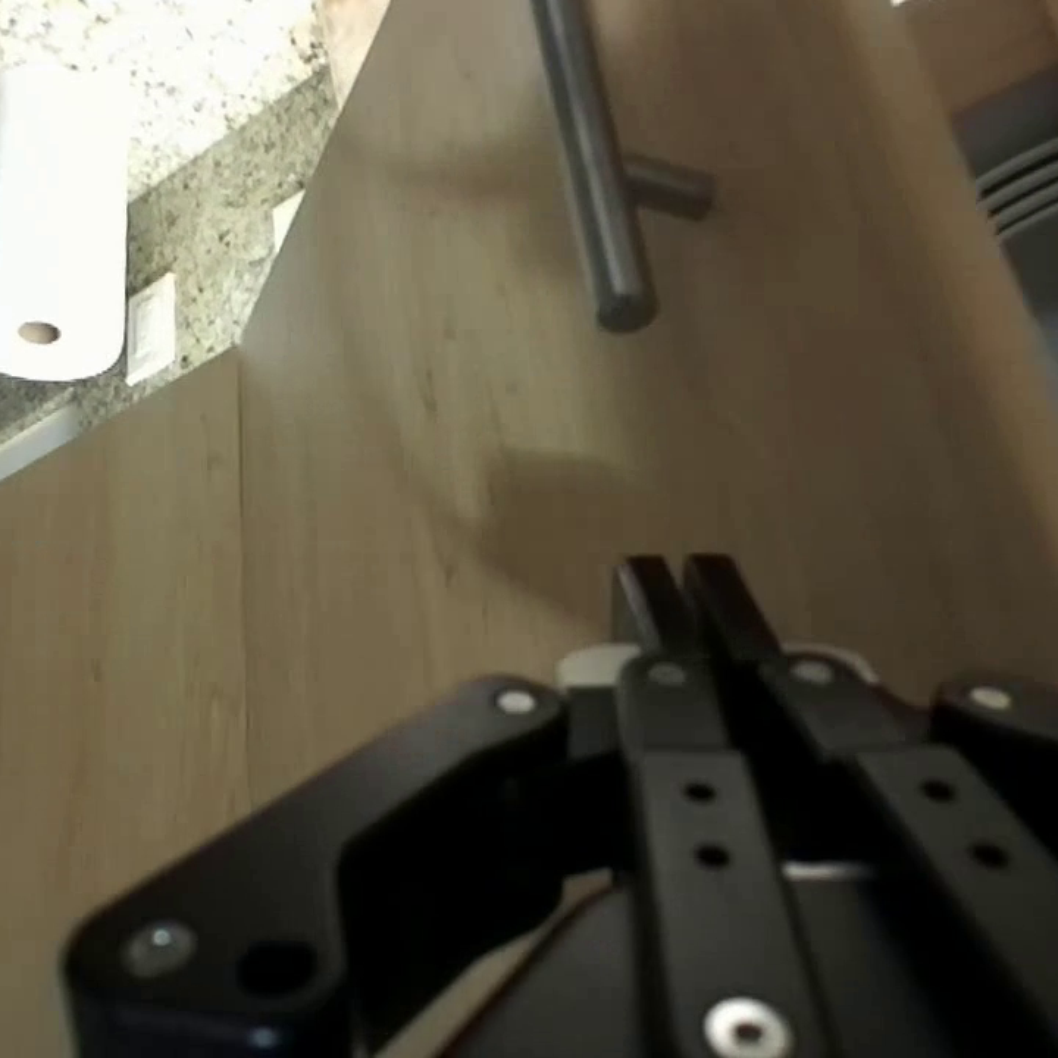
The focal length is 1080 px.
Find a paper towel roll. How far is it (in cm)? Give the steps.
Position in the image: (41, 310)
Endpoints: (39, 379), (42, 65)
Apparent span = √((42 - 39)² + (379 - 65)²) = 314 px
Physical span ≈ 31.5 cm
Depth = focal length × physical span / apparent span = 1080 × 31.5 / 314 = 108.3 cm
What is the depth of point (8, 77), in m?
1.071
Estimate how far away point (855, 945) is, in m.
0.087
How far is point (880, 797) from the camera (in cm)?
9.7
